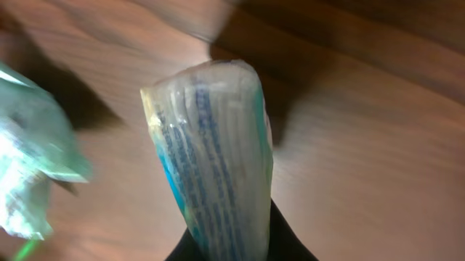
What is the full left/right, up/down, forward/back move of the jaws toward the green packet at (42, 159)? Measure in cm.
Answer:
8.9 centimetres left / 1.2 centimetres up / 2.3 centimetres forward.
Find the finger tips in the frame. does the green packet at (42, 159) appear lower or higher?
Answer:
Higher.
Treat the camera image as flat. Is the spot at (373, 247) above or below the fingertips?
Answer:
Below.
